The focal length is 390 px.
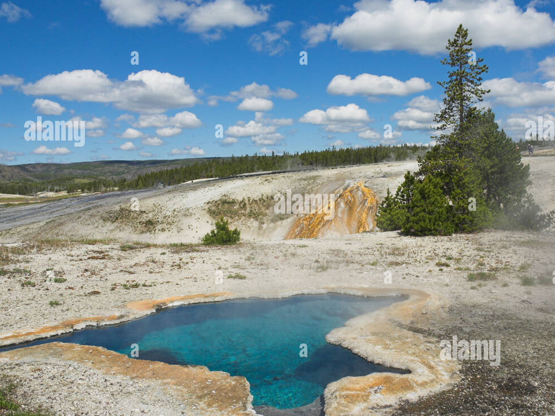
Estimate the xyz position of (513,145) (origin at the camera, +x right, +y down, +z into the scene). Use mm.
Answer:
(17736, -4706, 28657)

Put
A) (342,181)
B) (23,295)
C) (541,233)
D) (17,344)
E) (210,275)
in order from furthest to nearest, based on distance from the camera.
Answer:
(342,181)
(541,233)
(210,275)
(23,295)
(17,344)

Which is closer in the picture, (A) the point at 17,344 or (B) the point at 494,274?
(A) the point at 17,344

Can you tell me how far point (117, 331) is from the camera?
13942mm

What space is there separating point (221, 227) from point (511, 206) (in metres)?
22.2

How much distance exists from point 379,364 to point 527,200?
78.3 feet

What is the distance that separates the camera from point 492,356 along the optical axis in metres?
10.4

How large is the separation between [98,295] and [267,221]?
109 ft

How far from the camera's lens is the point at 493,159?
93.1ft

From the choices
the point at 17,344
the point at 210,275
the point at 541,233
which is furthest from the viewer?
the point at 541,233

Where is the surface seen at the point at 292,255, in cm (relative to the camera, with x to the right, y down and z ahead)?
(100, 307, 2512)

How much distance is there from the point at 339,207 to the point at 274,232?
8.47 meters

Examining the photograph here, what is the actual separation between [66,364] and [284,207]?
42.0m

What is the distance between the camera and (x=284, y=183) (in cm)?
5925

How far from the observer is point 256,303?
665 inches

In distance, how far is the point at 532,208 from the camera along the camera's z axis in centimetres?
2796

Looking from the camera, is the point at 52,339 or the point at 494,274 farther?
the point at 494,274

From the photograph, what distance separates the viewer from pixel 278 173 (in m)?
68.6

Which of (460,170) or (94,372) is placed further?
(460,170)

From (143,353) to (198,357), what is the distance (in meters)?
1.77

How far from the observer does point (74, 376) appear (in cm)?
1003

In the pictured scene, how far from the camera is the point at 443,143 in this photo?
101 ft

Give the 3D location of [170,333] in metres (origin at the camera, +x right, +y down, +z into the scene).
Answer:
(-3.79, 4.47, 14.05)
